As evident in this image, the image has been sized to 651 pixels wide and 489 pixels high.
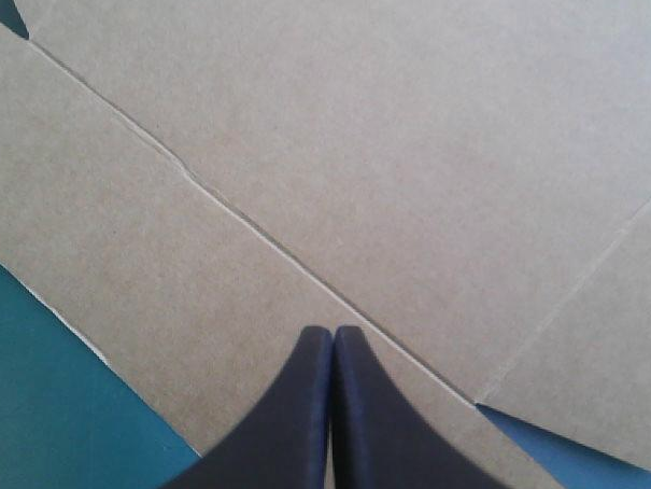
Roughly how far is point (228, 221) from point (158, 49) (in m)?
0.11

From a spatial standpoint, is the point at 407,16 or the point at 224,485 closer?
the point at 224,485

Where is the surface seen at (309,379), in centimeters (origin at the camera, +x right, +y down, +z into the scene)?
(-0.3, 2.4, 9.4)

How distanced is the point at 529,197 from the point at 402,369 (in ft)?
0.34

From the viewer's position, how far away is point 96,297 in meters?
0.26

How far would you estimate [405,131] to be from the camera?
26.9 cm

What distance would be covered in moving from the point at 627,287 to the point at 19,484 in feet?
0.94

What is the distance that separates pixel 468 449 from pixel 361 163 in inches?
5.49

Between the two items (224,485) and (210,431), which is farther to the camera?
(210,431)

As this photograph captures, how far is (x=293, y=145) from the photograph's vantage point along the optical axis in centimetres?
27.2

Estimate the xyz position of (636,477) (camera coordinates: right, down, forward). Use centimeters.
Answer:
(13.0, 9.7, 22.7)

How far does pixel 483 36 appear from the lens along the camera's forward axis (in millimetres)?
283

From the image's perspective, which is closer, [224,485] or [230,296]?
[224,485]

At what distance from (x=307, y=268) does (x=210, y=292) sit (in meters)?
0.05

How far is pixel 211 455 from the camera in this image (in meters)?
0.07

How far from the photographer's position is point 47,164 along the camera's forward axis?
0.28 meters

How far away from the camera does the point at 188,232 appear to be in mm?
264

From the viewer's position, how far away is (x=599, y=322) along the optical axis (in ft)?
0.78

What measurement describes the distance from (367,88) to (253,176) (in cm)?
7.7

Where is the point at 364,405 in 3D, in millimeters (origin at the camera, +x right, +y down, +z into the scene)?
(6, 26, 86)

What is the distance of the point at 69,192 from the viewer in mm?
273
